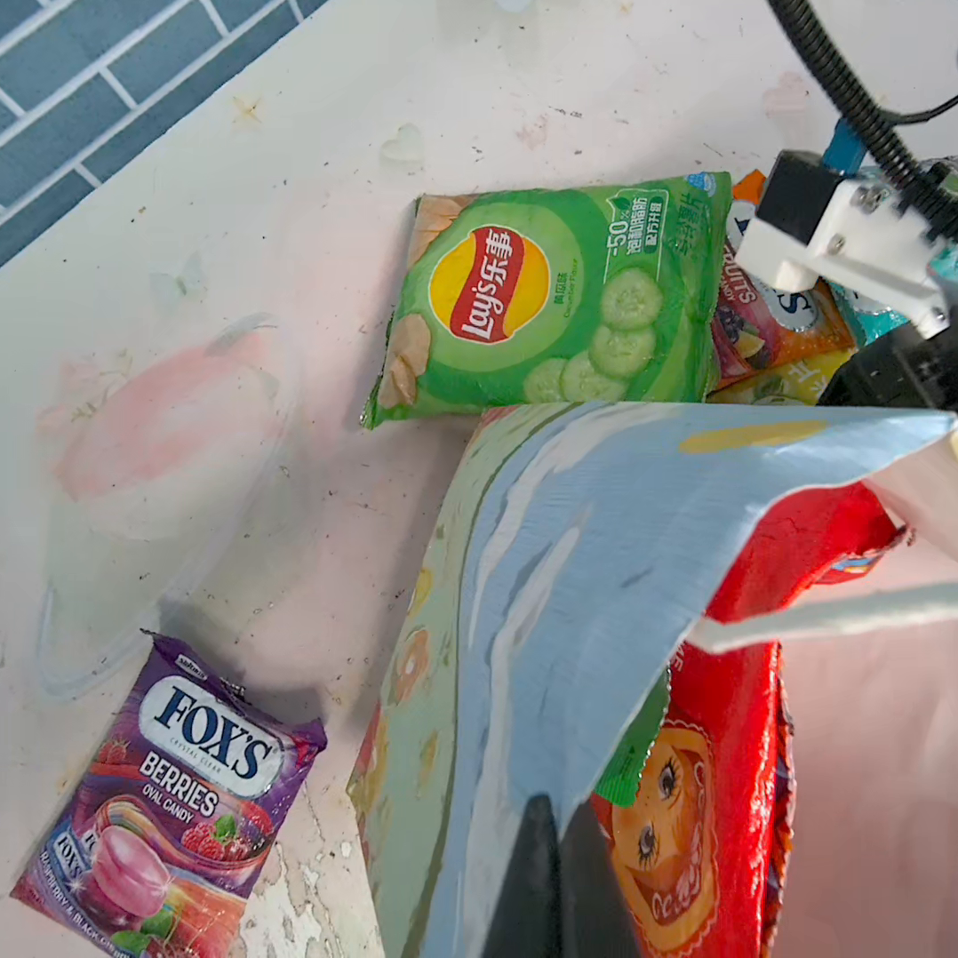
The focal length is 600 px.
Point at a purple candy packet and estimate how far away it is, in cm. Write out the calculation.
Pixel: (147, 863)
Edges: (90, 767), (263, 861)
Size in pixels = √((263 - 90)² + (861 - 767)²) = 197 px
Real size ≈ 11.8 cm
Depth = focal length × real size / size in pixels = 600 × 11.8 / 197 = 35.9 cm
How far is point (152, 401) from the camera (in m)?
0.427
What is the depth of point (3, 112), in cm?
41.8
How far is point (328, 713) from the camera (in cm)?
37.4
